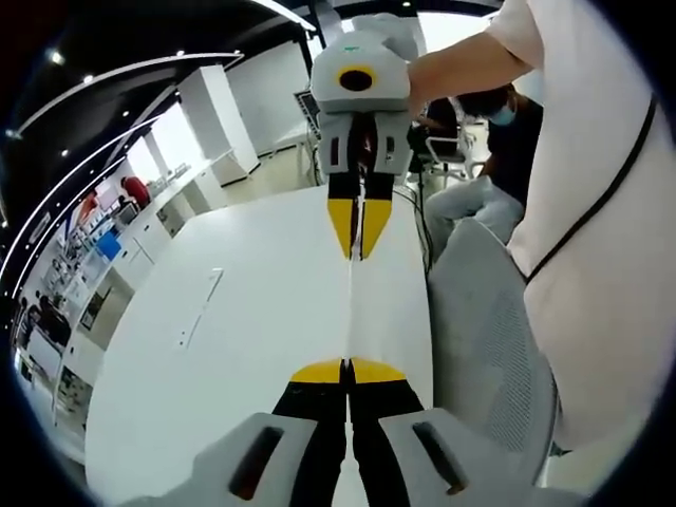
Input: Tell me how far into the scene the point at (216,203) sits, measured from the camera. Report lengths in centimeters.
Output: 276.7
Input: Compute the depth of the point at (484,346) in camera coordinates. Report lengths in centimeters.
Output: 24.6
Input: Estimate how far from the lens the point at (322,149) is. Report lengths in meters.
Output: 0.174
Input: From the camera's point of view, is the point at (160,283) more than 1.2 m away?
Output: no
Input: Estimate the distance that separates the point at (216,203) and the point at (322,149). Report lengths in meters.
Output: 3.217
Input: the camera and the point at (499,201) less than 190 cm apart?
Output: yes
